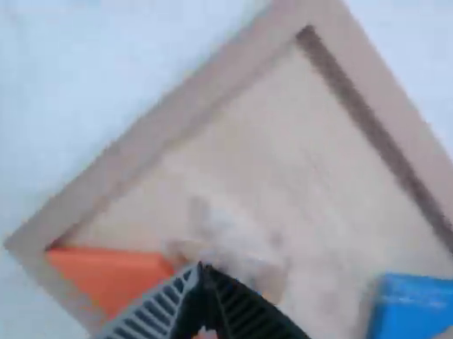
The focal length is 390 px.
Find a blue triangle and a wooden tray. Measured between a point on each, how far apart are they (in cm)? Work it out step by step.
Blue triangle: at (417, 307), depth ≈ 12.9 cm
Wooden tray: at (293, 136), depth ≈ 12.0 cm
Difference in the image plane ≈ 6.9 cm
Depth difference = 12.9 - 12.0 = 0.9 cm
Total distance = √(difference in the image plane² + depth difference²) = √(6.9² + 0.9²) = 7.0 cm
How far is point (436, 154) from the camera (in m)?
0.118
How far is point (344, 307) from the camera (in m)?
0.135
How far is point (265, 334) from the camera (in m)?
0.095
